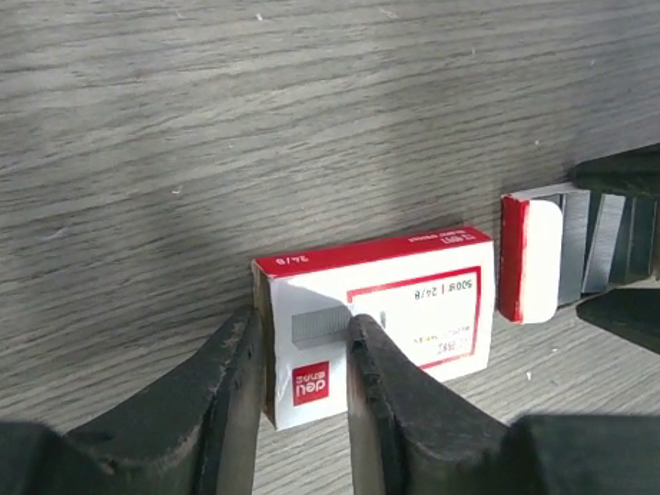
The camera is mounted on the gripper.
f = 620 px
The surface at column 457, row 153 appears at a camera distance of 174 millimetres.
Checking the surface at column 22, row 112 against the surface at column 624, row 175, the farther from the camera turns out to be the surface at column 624, row 175.
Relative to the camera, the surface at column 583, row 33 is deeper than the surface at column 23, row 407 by 64 millimetres.
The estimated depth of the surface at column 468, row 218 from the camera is 182 millimetres.
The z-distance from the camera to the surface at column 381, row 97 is 157 millimetres.
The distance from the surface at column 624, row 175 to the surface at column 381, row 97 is 76 millimetres.
